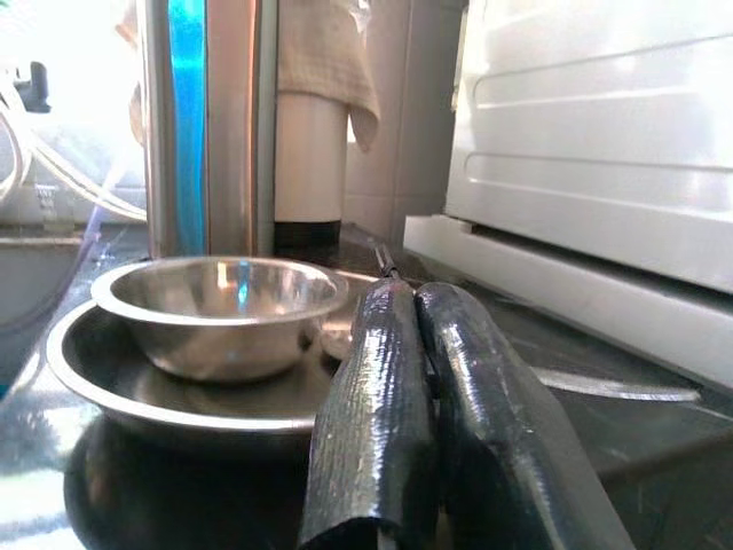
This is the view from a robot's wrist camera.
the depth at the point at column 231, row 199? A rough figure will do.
It's about 39 cm away.
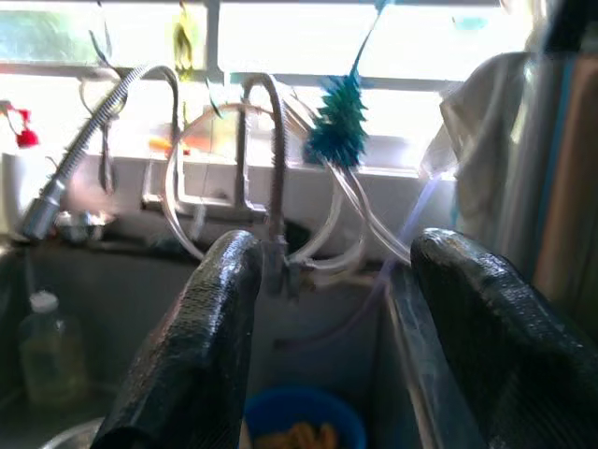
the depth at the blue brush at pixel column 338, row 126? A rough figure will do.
It's about 34 cm away.
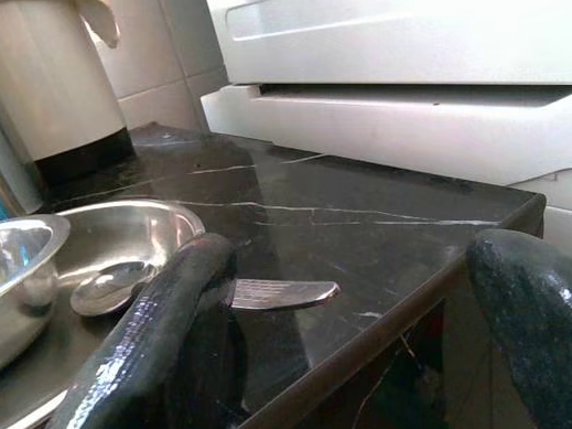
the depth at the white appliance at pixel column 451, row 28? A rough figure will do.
It's about 27 cm away.
